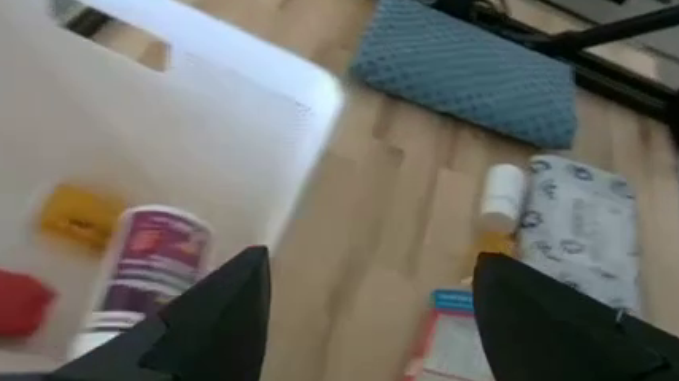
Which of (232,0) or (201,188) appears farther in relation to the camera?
(232,0)

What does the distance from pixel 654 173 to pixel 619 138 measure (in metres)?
0.064

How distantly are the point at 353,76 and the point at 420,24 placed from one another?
0.386ft

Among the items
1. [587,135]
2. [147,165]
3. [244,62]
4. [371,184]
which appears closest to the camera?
[244,62]

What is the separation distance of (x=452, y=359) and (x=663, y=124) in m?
0.597

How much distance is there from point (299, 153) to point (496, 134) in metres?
0.403

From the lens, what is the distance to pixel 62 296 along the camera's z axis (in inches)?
14.31

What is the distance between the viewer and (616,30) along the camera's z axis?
2.255 ft

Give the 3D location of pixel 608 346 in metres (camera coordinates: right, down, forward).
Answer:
(0.034, 0.020, 0.066)

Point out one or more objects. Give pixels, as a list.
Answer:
- white pill bottle [145,259]

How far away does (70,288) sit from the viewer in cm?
36.9

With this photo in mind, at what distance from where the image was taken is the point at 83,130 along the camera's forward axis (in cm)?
35.5

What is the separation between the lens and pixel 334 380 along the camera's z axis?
1.313 ft

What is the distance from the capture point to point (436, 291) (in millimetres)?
442

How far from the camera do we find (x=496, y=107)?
1.985ft

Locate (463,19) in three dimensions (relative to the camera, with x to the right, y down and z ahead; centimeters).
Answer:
(16.9, -23.4, 70.2)

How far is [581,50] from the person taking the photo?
733 millimetres

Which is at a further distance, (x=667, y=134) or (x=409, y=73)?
(x=667, y=134)
